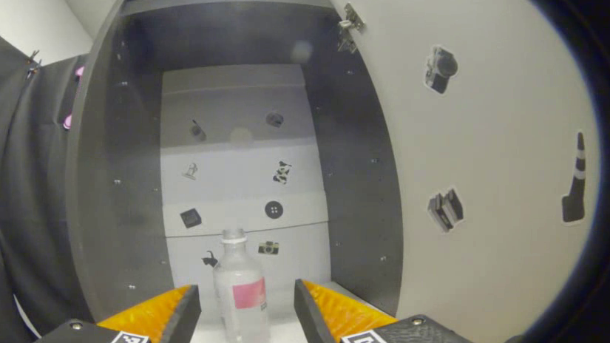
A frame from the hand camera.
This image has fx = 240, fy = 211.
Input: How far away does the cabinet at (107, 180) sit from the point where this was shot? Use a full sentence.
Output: The depth at the cabinet at (107, 180) is 8.4 inches.
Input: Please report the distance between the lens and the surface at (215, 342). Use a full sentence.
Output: The depth at the surface at (215, 342) is 10.0 inches.
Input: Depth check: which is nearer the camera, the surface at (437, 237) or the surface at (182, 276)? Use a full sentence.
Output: Of the surface at (437, 237) and the surface at (182, 276), the shallower in depth is the surface at (437, 237).
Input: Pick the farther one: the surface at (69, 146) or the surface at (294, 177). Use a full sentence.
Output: Of the two, the surface at (69, 146) and the surface at (294, 177), the farther is the surface at (294, 177).
